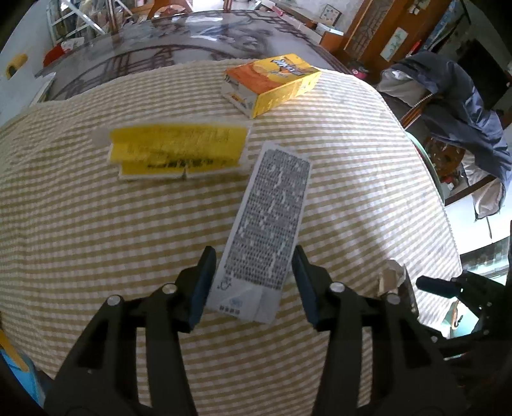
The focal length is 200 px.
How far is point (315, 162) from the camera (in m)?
0.200
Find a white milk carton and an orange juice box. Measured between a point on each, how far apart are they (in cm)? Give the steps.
White milk carton: pixel (271, 218), depth ~ 10.9 cm
Orange juice box: pixel (271, 83), depth ~ 18.4 cm
Difference in the image plane ~ 13.6 cm
Depth difference = 18.4 - 10.9 = 7.5 cm
Distance = sqrt(difference in the image plane**2 + depth difference**2) = sqrt(13.6**2 + 7.5**2) = 15.5 cm
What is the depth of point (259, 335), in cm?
13.0
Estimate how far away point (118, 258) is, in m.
0.128
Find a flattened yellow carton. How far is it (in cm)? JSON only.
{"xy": [176, 150], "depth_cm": 14.3}
